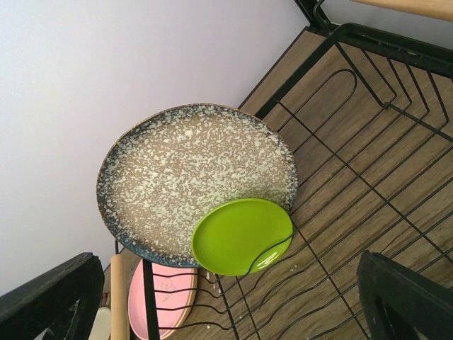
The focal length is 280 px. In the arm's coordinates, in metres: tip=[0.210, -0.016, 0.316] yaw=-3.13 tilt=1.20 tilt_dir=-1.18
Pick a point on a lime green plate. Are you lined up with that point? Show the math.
Lime green plate: pixel (243, 227)
Spot straight below the gripper: (439, 331)
Gap right in the picture ≈ -0.182 m
Gap up in the picture ≈ 0.139 m
Picture right, in the arm's axes = (cos(yaw), sin(yaw)) = (cos(-3.13), sin(-3.13)) = (-1.000, -0.012)
Picture up, in the arm's axes = (-sin(yaw), cos(yaw)) = (0.012, -1.000)
Move = gap right * picture right + gap up * picture up = -0.182 * (-1.000, -0.012) + 0.139 * (0.012, -1.000) = (0.184, -0.137) m
Goal = tip + move = (0.210, -0.016) + (0.184, -0.137) = (0.394, -0.153) m
Length of the move = sqrt(0.184^2 + (-0.137)^2) = 0.229 m
Lined up (within 0.02 m)? 0.229 >= 0.02, so no
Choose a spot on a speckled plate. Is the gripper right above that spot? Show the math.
Speckled plate: pixel (197, 157)
Spot straight below the gripper: (439, 331)
Gap right in the picture ≈ -0.162 m
Gap up in the picture ≈ 0.195 m
Picture right, in the arm's axes = (cos(yaw), sin(yaw)) = (cos(-3.13), sin(-3.13)) = (-1.000, -0.012)
Picture up, in the arm's axes = (-sin(yaw), cos(yaw)) = (0.012, -1.000)
Move = gap right * picture right + gap up * picture up = -0.162 * (-1.000, -0.012) + 0.195 * (0.012, -1.000) = (0.164, -0.193) m
Goal = tip + move = (0.210, -0.016) + (0.164, -0.193) = (0.374, -0.209) m
Length of the move = sqrt(0.164^2 + (-0.193)^2) = 0.253 m
Lined up (within 0.02 m)? 0.253 >= 0.02, so no
